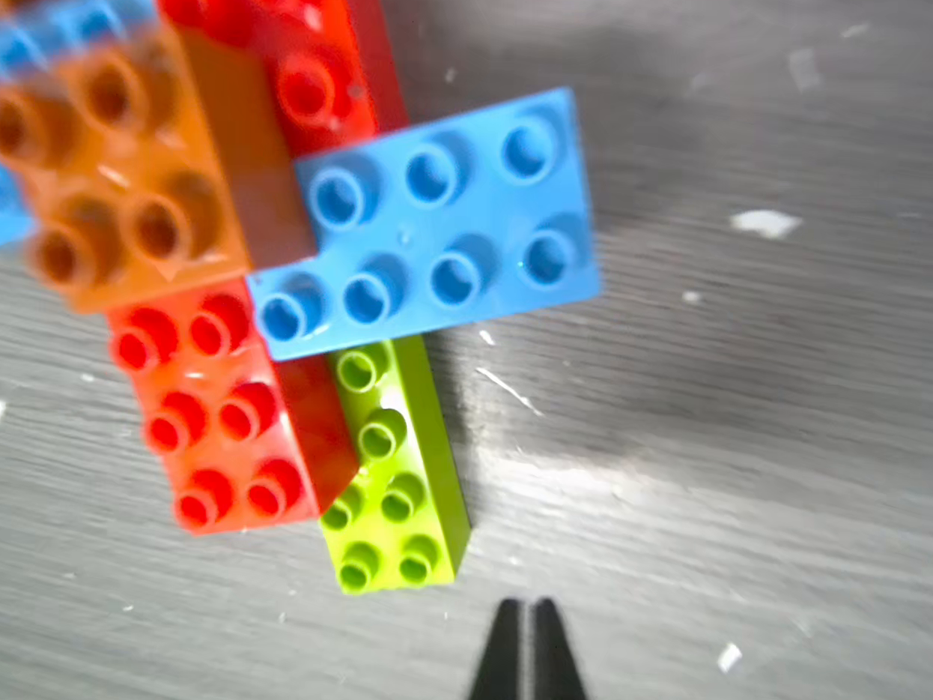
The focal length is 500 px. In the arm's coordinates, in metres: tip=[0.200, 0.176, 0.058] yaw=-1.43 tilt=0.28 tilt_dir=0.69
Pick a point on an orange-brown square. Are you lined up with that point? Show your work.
Orange-brown square: pixel (140, 185)
Spot straight below the gripper: (565, 485)
Offset right in the image ≈ -0.062 m
Offset up in the image ≈ 0.074 m
Image right, in the arm's axes = (cos(yaw), sin(yaw)) = (cos(-1.43), sin(-1.43)) = (0.140, -0.990)
Image up, in the arm's axes = (-sin(yaw), cos(yaw)) = (0.990, 0.140)
Move = offset right × image right + offset up × image up = -0.062 × (0.140, -0.990) + 0.074 × (0.990, 0.140) = (0.065, 0.072) m
New position = tip + move = (0.200, 0.176) + (0.065, 0.072) = (0.265, 0.248) m
Length of the move = √(0.065² + 0.072²) = 0.097 m
Lined up (within 0.02 m)? 0.097 ≥ 0.02, so no
